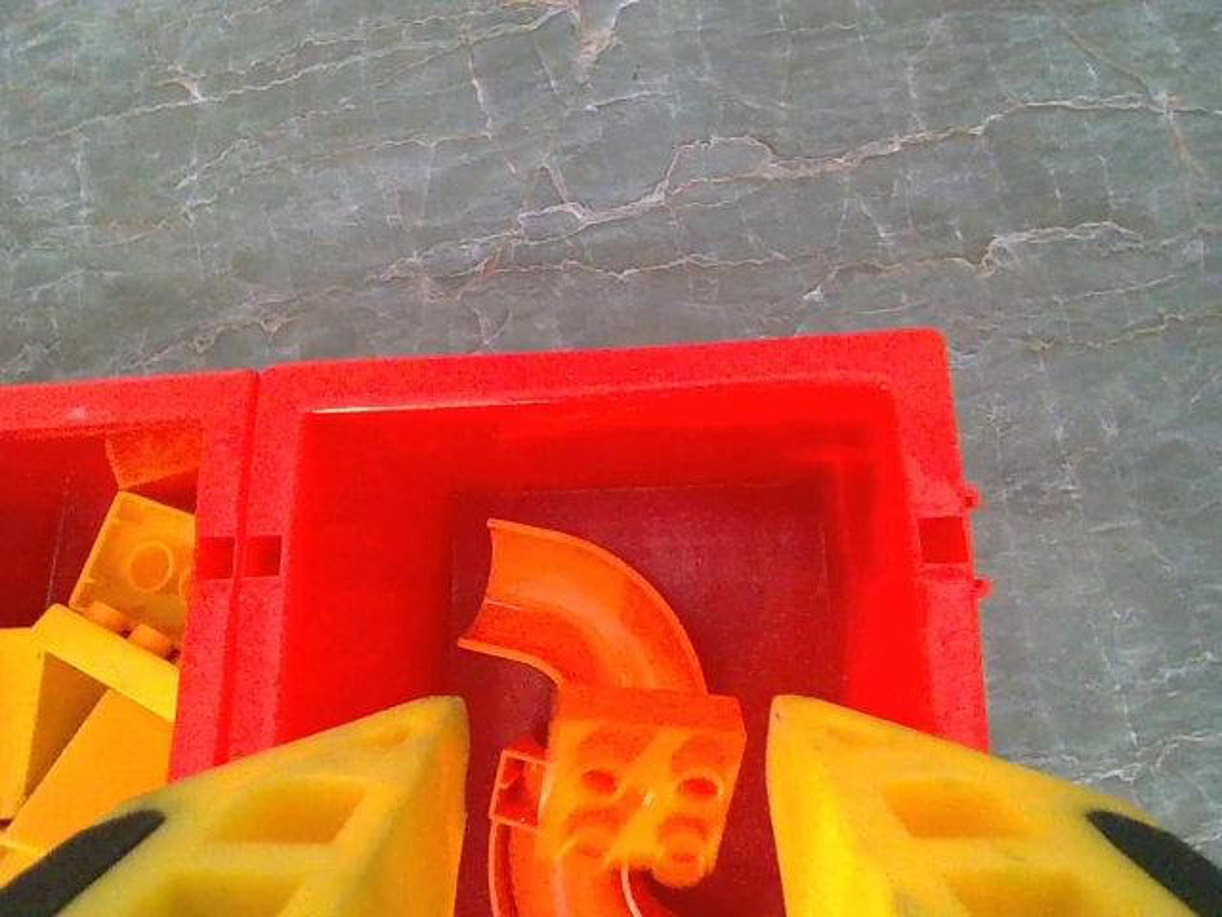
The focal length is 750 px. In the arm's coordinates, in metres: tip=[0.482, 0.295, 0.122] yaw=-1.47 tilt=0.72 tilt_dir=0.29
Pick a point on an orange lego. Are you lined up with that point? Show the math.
Orange lego: pixel (138, 568)
Where the gripper would land if lowered straight down: (675, 695)
Gap right in the picture: about -0.135 m
Gap up in the picture: about 0.029 m
Picture right, in the arm's axes = (cos(yaw), sin(yaw)) = (cos(-1.47), sin(-1.47)) = (0.101, -0.995)
Picture up, in the arm's axes = (-sin(yaw), cos(yaw)) = (0.995, 0.101)
Move = gap right * picture right + gap up * picture up = -0.135 * (0.101, -0.995) + 0.029 * (0.995, 0.101) = (0.015, 0.137) m
Target = tip + move = (0.482, 0.295) + (0.015, 0.137) = (0.497, 0.432) m
Length of the move = sqrt(0.015^2 + 0.137^2) = 0.138 m
Lined up (within 0.02 m)? 0.138 >= 0.02, so no
